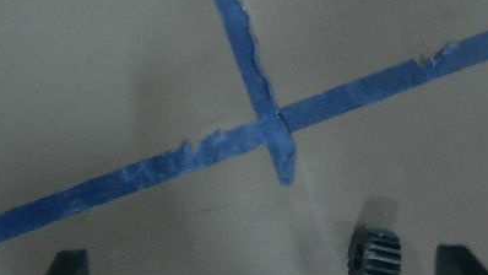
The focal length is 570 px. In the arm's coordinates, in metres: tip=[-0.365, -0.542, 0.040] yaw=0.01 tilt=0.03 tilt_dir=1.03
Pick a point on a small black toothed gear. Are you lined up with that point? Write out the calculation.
Small black toothed gear: at (375, 249)
Where the gripper would land: (246, 202)
Gap right in the image ≈ 0.045 m
Gap up in the image ≈ -0.015 m
Image right, in the arm's axes = (cos(yaw), sin(yaw)) = (cos(0.01), sin(0.01)) = (1.000, 0.010)
Image up, in the arm's axes = (-sin(yaw), cos(yaw)) = (-0.010, 1.000)
Move = gap right × image right + gap up × image up = 0.045 × (1.000, 0.010) + (-0.015) × (-0.010, 1.000) = (0.045, -0.015) m
New position = tip + move = (-0.365, -0.542) + (0.045, -0.015) = (-0.320, -0.557) m
Distance to move = √(0.045² + (-0.015)²) = 0.047 m
Lined up (within 0.02 m)? 0.047 ≥ 0.02, so no
